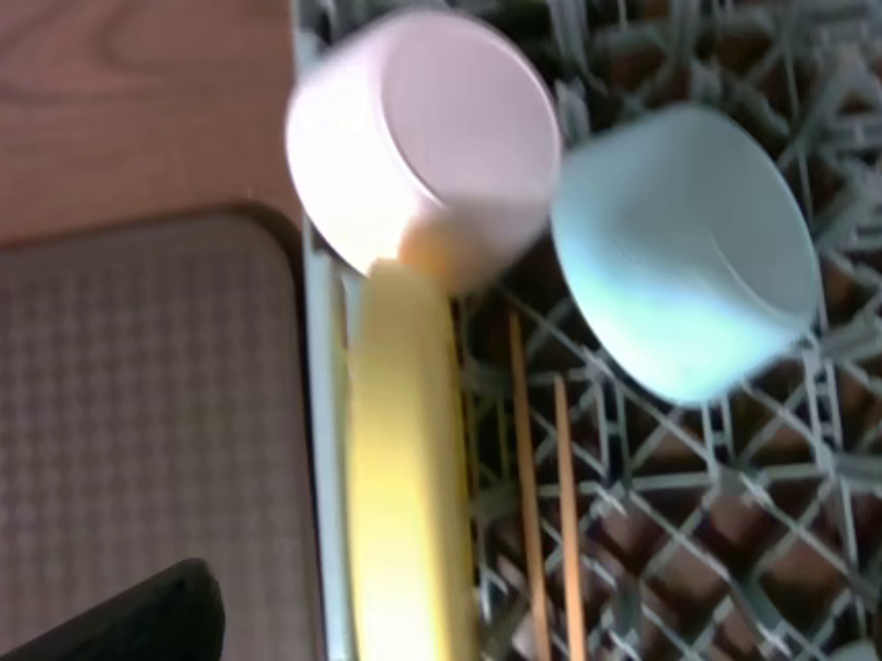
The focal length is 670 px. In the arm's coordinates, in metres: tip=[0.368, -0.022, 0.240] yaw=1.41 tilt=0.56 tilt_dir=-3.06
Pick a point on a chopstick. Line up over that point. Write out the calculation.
Chopstick: pixel (515, 327)
Going straight down, the gripper lands at: (612, 496)
Error right in the image ≈ -0.048 m
Error up in the image ≈ 0.083 m
Image right, in the arm's axes = (cos(yaw), sin(yaw)) = (cos(1.41), sin(1.41)) = (0.160, 0.987)
Image up, in the arm's axes = (-sin(yaw), cos(yaw)) = (-0.987, 0.160)
Move = error right × image right + error up × image up = -0.048 × (0.160, 0.987) + 0.083 × (-0.987, 0.160) = (-0.090, -0.034) m
Goal = tip + move = (0.368, -0.022) + (-0.090, -0.034) = (0.278, -0.056) m
Length of the move = √((-0.090)² + (-0.034)²) = 0.096 m
Already lined up (within 0.02 m)? 0.096 ≥ 0.02, so no
